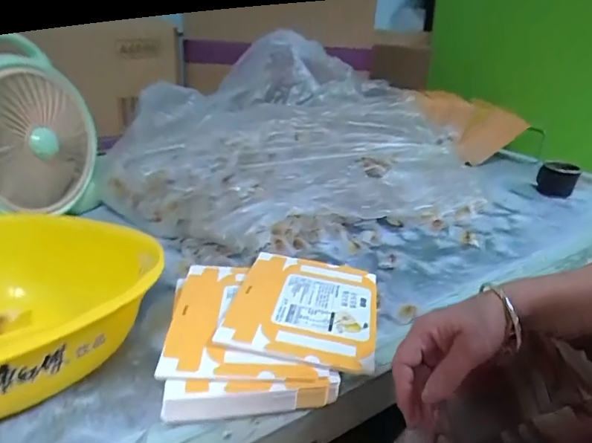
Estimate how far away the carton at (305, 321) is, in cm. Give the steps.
Endpoints: (213, 334), (374, 369)
Real span ~ 16.4 cm
Span in the image = sqrt((374 - 213)**2 + (369 - 334)**2) = 165 px
Focal length ~ 440 px
Distance from the camera = focal length * real span / span in the image = 440 * 16.4 / 165 = 43.7 cm
